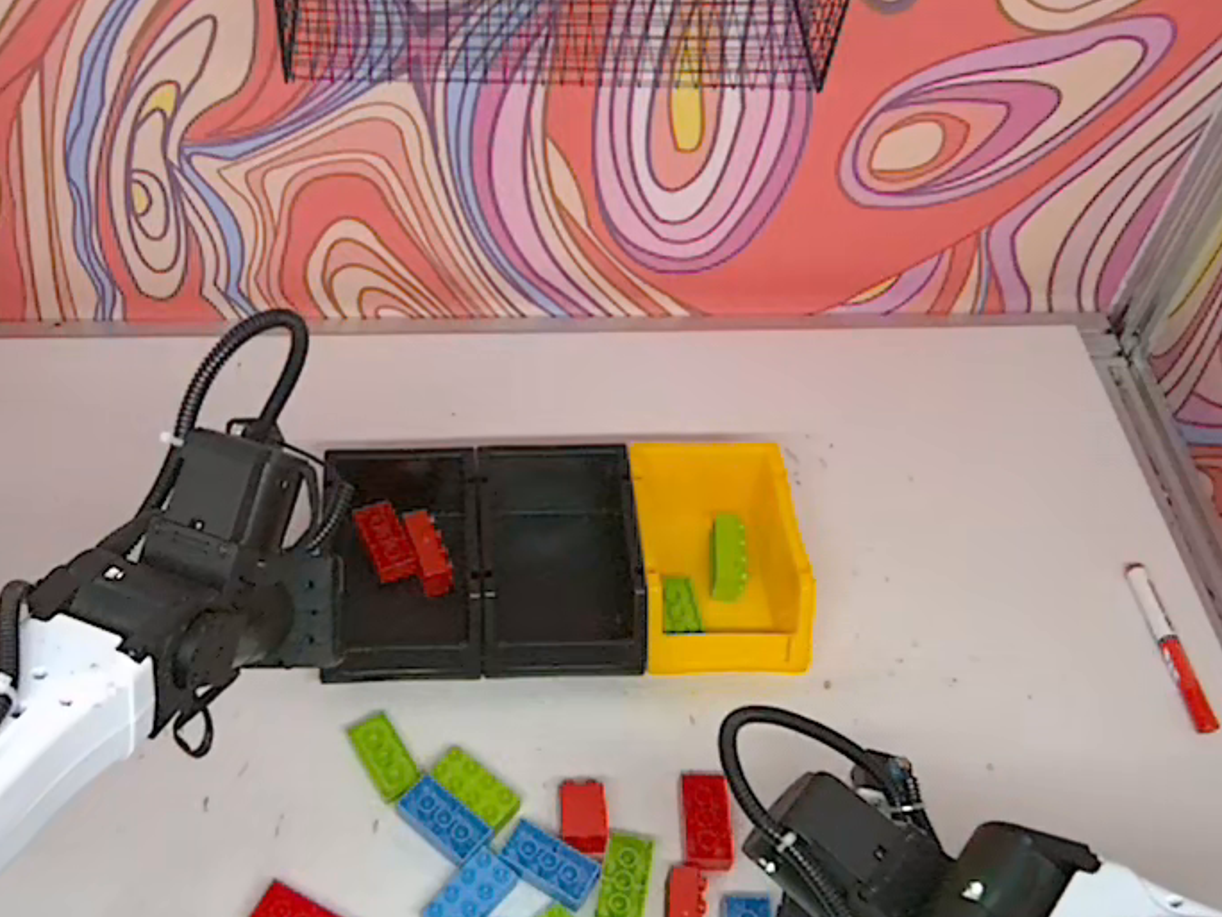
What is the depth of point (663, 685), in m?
1.004
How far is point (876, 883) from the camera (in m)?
0.649
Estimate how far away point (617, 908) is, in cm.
86.6
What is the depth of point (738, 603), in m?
1.040
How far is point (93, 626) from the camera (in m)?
0.578
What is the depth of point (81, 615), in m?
0.583
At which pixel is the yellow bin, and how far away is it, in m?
(679, 492), 1.078 m
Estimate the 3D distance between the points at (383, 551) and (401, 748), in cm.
17.2
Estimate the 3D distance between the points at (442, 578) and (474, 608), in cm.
8.4
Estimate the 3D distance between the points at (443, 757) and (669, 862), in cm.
17.4
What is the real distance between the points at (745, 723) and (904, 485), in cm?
47.4
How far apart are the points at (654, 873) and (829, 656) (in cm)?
23.4
